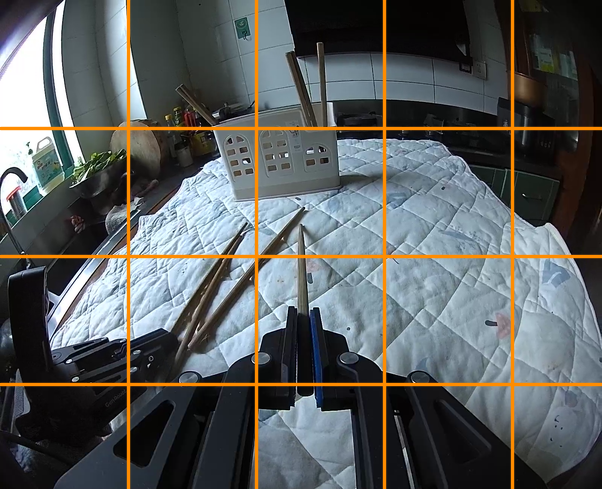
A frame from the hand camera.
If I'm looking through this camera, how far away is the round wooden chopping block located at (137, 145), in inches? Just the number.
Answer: 26.5
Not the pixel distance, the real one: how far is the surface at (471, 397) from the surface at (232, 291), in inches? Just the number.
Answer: 9.4
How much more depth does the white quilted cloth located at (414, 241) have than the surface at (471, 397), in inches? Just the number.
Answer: 5.5
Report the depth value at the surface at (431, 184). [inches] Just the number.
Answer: 14.0
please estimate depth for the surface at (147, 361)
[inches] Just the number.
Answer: 5.8
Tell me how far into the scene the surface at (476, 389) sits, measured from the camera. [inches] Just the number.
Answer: 4.5
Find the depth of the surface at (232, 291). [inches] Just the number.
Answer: 9.0
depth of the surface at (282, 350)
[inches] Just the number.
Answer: 3.1
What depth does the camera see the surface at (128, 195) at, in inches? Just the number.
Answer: 27.7
